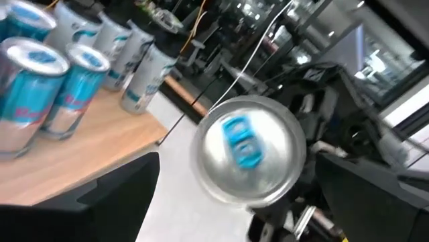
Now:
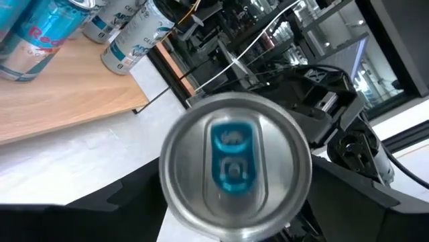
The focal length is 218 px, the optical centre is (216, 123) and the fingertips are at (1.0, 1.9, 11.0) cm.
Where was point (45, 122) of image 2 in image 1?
[86, 168]
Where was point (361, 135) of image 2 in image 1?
[364, 123]
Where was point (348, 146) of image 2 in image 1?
[355, 135]
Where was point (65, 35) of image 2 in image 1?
[91, 95]
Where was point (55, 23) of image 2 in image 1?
[83, 88]
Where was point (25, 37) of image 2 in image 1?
[62, 104]
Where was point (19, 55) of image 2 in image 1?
[59, 119]
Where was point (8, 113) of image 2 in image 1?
[58, 168]
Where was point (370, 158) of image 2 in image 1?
[376, 142]
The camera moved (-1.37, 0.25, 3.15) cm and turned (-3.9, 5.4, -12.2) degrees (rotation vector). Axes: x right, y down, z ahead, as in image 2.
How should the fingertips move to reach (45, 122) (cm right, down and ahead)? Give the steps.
In image 1: (86, 168)
Lens distortion: small
Corrected for the turn = (86, 168) rotated by (3.9, -5.4, 12.2) degrees = (52, 123)
Shift in x = 52 − 45 = 7 px, too small to triangulate
Depth ≈ 26.2 cm
Right of the camera ≈ -20.9 cm
Down from the camera ≈ -0.2 cm
Offset = (right, down, depth) − fingertips = (-20.9, -0.2, 26.2) − (1.0, 1.9, 11.0) = (-21.9, -2.1, 15.2) cm
Between the fingers? no
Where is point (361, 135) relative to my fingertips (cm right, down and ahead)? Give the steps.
In image 1: (364, 123)
Lens distortion: small
Corrected for the turn = (364, 123) rotated by (3.9, -5.4, 12.2) degrees = (334, 136)
Shift in x = 334 − 361 = -27 px
Pixels from centre = 334 − 216 = 118 px
Depth = (focal length × move right − pixels from centre × move ahead) / shift = (218 × (-1.37) − 118 × 3.15) / (-27) = (-298.66 − 371.7) / (-27) = -670.36 / (-27) = 24.8 cm
Right of the camera ≈ 16.7 cm
Down from the camera ≈ 1.4 cm
Offset = (right, down, depth) − fingertips = (16.7, 1.4, 24.8) − (1.0, 1.9, 11.0) = (15.7, -0.5, 13.8) cm
Between the fingers? no
